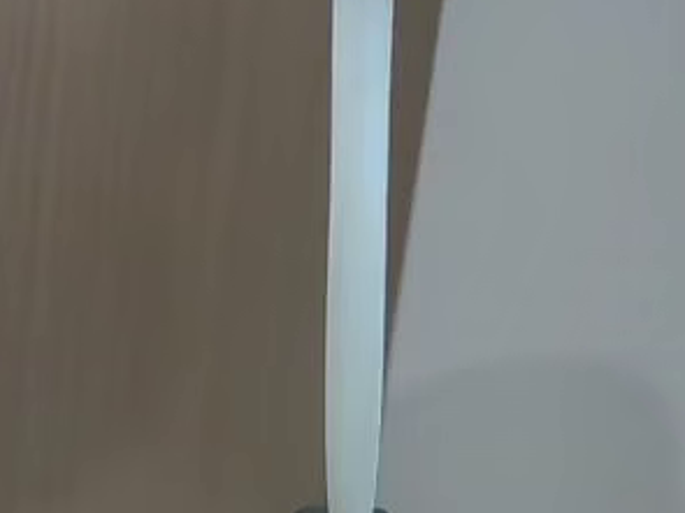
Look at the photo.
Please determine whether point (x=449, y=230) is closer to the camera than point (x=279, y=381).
no
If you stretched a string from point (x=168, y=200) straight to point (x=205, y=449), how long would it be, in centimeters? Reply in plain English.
I get 17.1 cm.
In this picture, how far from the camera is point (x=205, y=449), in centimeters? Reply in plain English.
57.5 cm or so.
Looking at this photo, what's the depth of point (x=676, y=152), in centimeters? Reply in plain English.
About 67.7 cm.
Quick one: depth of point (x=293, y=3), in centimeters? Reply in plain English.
The camera is 57.7 cm from point (x=293, y=3).
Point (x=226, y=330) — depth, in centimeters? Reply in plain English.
57.3 cm.
